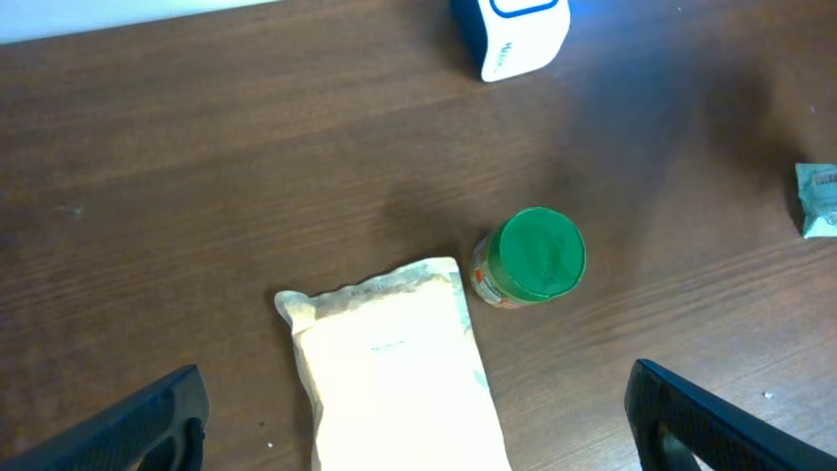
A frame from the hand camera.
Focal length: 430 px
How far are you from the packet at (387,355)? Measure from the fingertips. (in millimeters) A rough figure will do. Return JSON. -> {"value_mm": 238}
